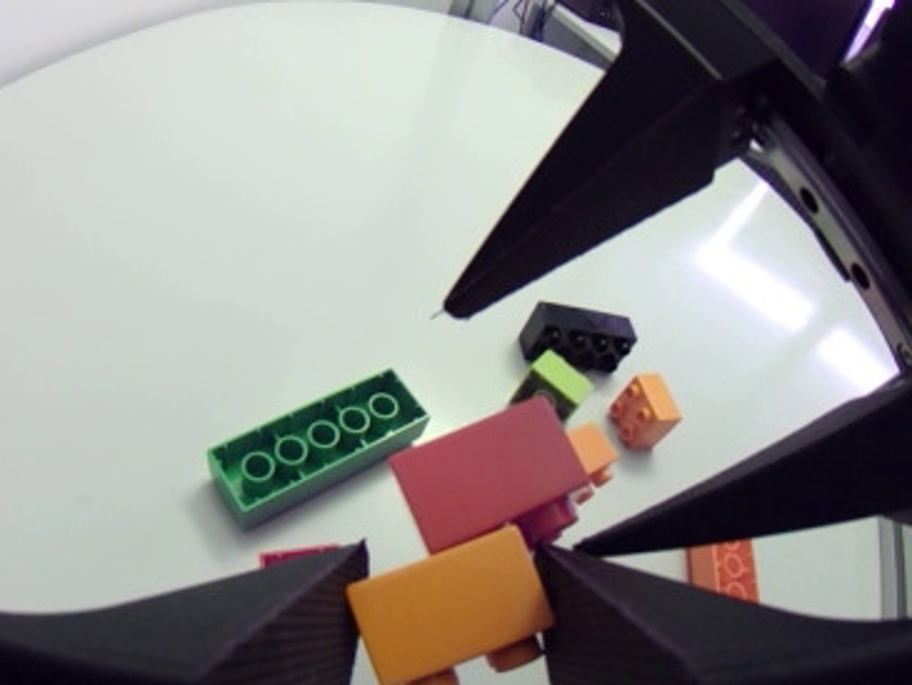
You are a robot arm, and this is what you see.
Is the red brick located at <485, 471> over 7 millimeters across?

yes

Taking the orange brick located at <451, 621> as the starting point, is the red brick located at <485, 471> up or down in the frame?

up

